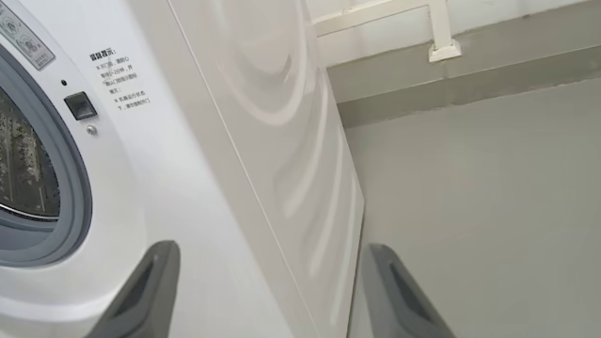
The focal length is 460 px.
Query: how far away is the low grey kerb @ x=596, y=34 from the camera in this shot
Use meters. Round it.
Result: 1.01 meters
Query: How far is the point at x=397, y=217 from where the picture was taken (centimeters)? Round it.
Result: 85 centimeters
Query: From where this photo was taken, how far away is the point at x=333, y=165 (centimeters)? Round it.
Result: 71 centimeters
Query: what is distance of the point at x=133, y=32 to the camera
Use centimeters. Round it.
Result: 31 centimeters
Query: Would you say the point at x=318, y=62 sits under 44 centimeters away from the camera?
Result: no
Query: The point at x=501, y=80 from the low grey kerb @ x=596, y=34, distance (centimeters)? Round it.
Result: 20 centimeters
